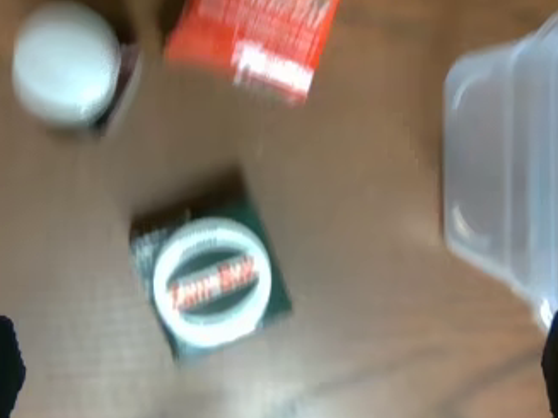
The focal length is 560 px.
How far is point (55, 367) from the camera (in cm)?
27.8
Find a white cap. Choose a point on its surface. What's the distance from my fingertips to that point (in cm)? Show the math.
Where the fingertips would meet: pixel (261, 341), depth ≈ 9.5 cm
White cap: pixel (65, 48), depth ≈ 16.4 cm
Ahead = object depth − fingertip depth = 16.4 − 9.5 = 6.9 cm
Right of the fingertips ≈ -5.9 cm
Down from the fingertips ≈ -6.2 cm
Distance = √(ahead² + right² + down²) = √(6.9² + (-5.9)² + (-6.2)²) = 11.0 cm
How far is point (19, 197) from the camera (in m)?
0.27
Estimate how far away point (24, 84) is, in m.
0.16
